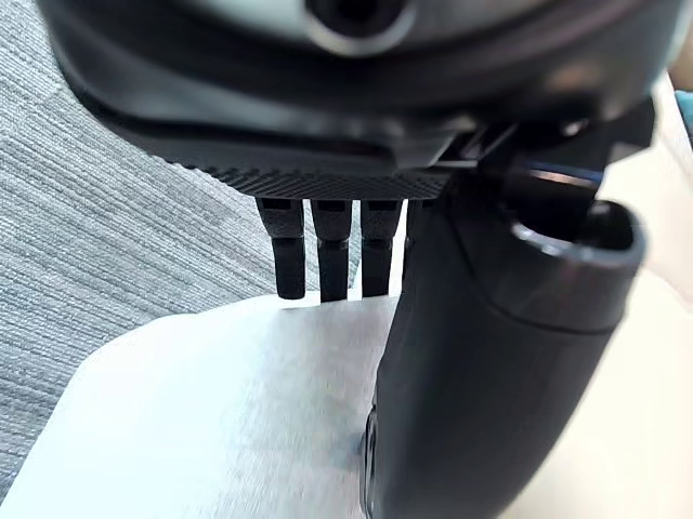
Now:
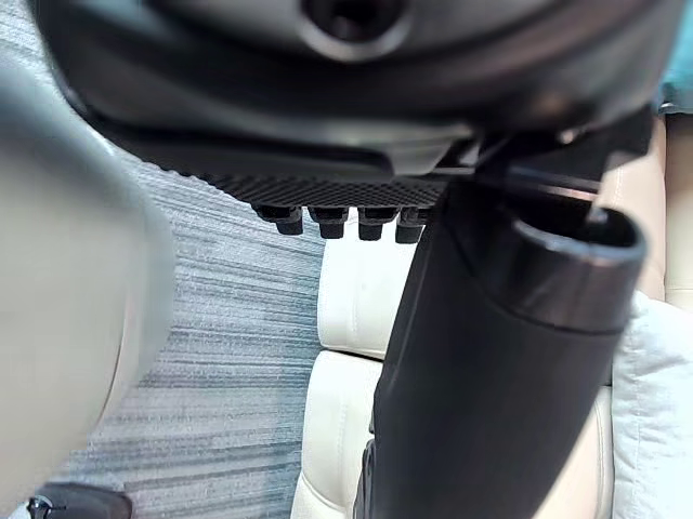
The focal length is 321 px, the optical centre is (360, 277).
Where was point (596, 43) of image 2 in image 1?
on the gripper
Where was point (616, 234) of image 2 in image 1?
on the gripper
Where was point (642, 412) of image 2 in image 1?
out of view
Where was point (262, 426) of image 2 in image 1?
out of view
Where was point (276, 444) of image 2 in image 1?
out of view
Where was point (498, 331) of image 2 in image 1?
on the gripper
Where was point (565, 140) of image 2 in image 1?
moved
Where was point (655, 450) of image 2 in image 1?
out of view
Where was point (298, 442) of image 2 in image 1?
out of view
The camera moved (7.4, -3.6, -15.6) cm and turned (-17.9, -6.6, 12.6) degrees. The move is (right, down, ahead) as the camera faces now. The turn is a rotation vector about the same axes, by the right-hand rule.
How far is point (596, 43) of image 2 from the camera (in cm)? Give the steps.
Match in image 1: it moves with the camera, so can't triangulate
Depth: about 3.8 cm
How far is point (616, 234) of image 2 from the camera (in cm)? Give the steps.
Match in image 1: it moves with the camera, so can't triangulate
Depth: about 5.0 cm
